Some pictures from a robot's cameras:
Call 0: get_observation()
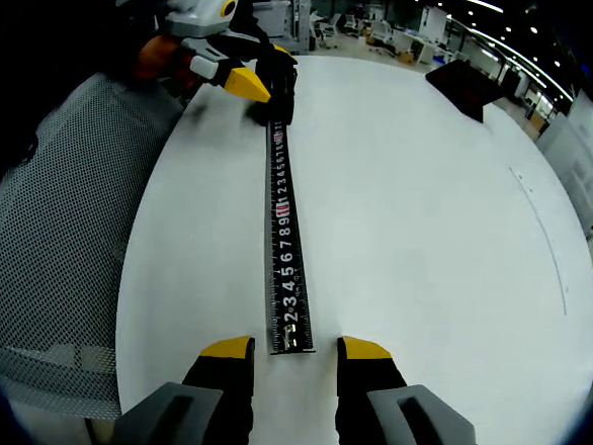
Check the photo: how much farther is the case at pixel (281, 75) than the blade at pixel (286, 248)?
6.6 centimeters.
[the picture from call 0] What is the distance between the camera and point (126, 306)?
12.8 centimeters.
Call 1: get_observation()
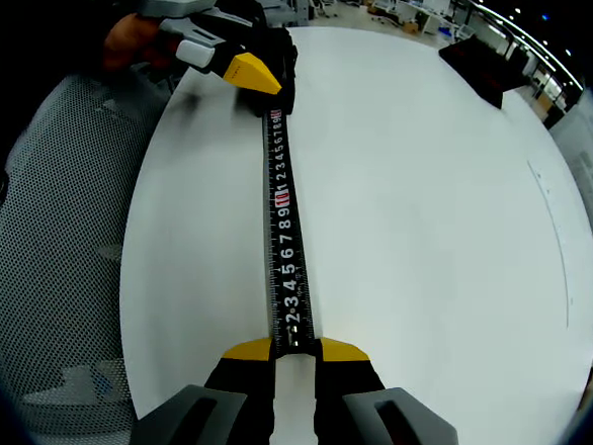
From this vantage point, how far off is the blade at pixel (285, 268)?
12.0 centimeters.
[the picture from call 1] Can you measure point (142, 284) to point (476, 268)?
28.3 centimeters.
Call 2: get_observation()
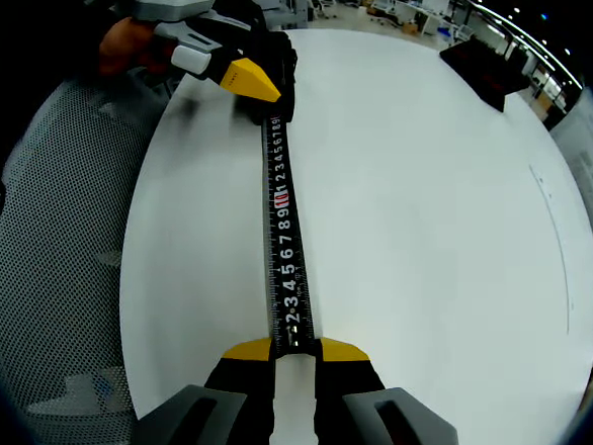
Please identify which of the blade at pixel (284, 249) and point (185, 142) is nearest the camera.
The blade at pixel (284, 249).
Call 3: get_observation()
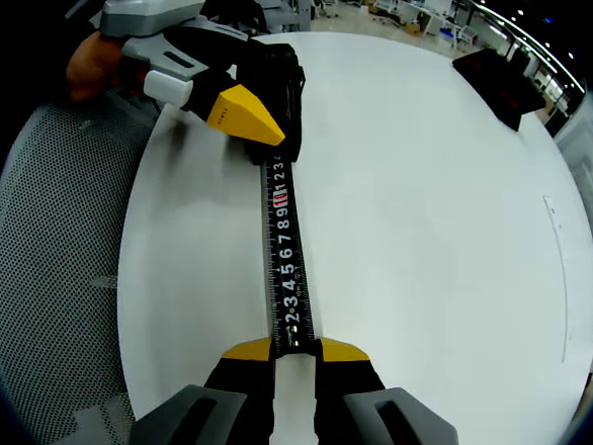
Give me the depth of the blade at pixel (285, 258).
12.3 centimeters.
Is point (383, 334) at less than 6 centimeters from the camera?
Nope.
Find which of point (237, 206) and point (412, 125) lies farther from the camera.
Point (412, 125).
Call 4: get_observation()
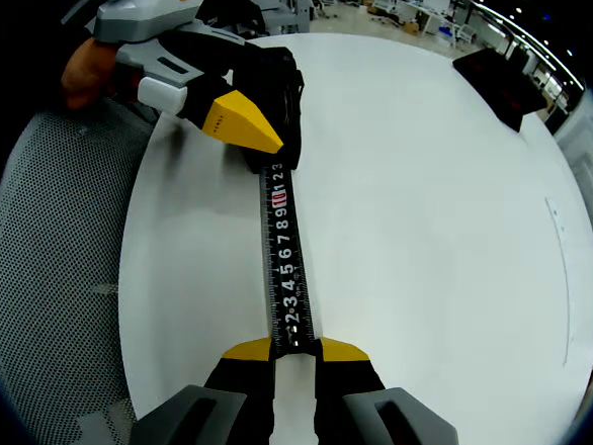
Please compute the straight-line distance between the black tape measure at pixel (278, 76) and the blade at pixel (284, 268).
14.0 centimeters.
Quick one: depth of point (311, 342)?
10.4 centimeters.
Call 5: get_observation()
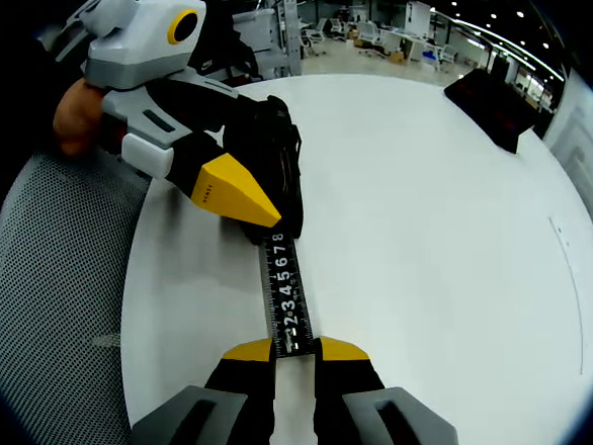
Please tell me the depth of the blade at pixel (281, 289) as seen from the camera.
12.2 centimeters.
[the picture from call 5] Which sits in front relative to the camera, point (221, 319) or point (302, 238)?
Point (221, 319).
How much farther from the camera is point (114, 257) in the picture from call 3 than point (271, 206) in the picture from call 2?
2.9 centimeters.
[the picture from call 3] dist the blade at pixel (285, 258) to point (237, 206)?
6.3 centimeters.
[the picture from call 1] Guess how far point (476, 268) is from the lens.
13.5 centimeters.
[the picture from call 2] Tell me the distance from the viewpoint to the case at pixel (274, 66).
16.3 centimeters.
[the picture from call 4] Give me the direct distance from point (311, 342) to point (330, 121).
18.7 centimeters.
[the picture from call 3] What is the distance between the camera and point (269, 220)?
13.6 centimeters.
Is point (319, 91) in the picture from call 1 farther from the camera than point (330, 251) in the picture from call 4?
Yep.
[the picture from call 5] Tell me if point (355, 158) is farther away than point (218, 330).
Yep.
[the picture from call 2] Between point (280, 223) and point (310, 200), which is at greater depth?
Point (310, 200).
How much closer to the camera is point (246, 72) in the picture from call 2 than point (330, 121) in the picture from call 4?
4.9 centimeters.
